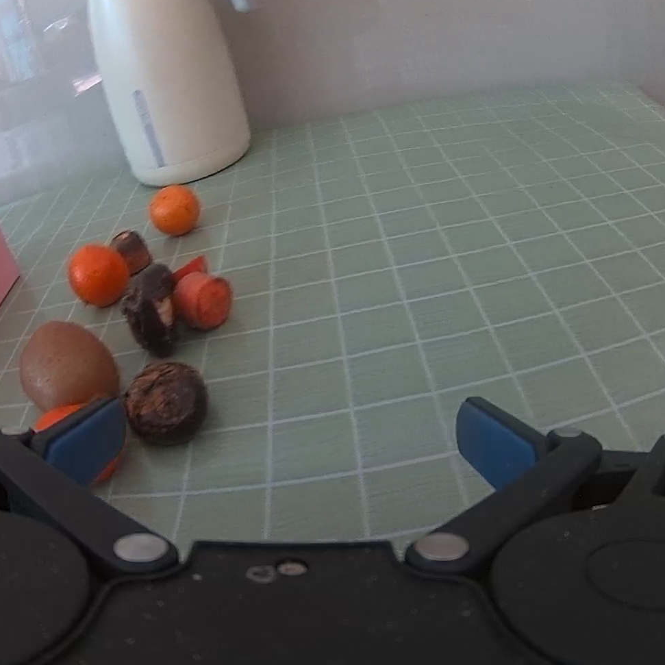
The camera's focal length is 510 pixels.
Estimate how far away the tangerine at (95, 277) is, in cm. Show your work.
Actual size ≈ 3.9 cm
Edge pixels: (86, 302), (108, 246)
Size in pixels = sqrt((108 - 86)^2 + (302 - 246)^2) = 60 px
Distance from the camera = focal length * actual size / size in pixels = 510 * 3.9 / 60 = 33.1 cm
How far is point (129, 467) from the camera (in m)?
0.216
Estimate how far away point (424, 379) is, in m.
0.224
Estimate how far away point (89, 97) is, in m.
0.556
